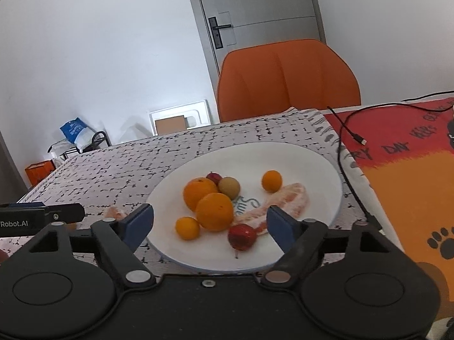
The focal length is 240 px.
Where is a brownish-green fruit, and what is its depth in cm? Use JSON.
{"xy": [229, 186], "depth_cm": 26.4}
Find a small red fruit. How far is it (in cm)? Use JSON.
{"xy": [241, 236], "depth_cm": 19.3}
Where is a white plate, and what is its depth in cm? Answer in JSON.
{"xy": [210, 253], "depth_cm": 20.4}
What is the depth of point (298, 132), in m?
0.395
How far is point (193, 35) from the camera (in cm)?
154.0
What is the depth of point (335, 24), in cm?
117.8
